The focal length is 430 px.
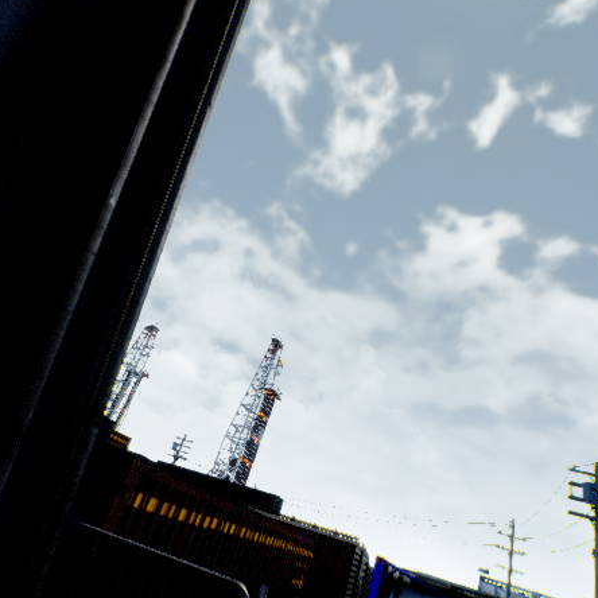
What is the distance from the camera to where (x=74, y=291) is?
2172 mm

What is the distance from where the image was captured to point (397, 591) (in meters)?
9.74

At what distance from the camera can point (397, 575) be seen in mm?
10172

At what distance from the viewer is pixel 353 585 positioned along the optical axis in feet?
66.8

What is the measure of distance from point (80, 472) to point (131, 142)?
1.70 meters

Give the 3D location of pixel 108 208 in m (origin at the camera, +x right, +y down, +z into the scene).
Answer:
(-0.98, -0.46, 2.32)

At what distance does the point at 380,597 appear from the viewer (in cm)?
971

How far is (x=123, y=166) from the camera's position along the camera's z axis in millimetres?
2383

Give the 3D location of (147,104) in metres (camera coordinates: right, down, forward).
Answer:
(-0.83, -1.06, 2.50)

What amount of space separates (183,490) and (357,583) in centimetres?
2051

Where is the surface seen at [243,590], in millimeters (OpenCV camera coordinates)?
(-501, 2641, 3722)

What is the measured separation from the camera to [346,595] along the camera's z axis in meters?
18.9

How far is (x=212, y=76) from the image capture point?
8.51ft

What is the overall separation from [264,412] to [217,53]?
3062 inches

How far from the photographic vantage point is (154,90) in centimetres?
254
